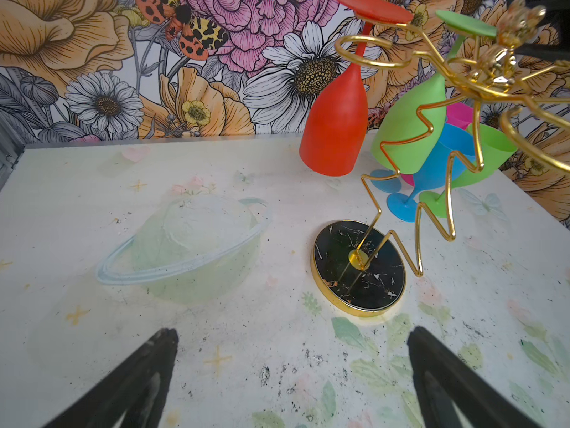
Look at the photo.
> What distance is the surface at (x=554, y=315) from the camera at? No need to be exact.
Around 396 mm.
> Is the separation between the surface at (x=69, y=76) and the camera under 200 mm? Yes or no?
No.
> depth check: the surface at (x=266, y=339) beyond the surface at (x=270, y=175)? Yes or no?
No.
> What depth would a depth sensor at the camera report for the surface at (x=131, y=56)? No need to be exact.
The surface at (x=131, y=56) sits about 448 mm away.
> What is the Euclidean distance between the surface at (x=554, y=315) and the surface at (x=131, y=56)? No need to be exact.
About 858 mm apart.
> Please tell me the depth of the surface at (x=141, y=184) as seen from the camera. No need to be exact.
The depth is 456 mm.
